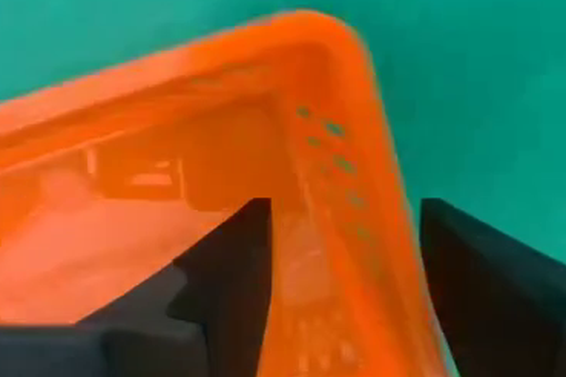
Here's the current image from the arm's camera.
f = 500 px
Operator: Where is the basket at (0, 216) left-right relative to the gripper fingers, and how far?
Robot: 9 cm left
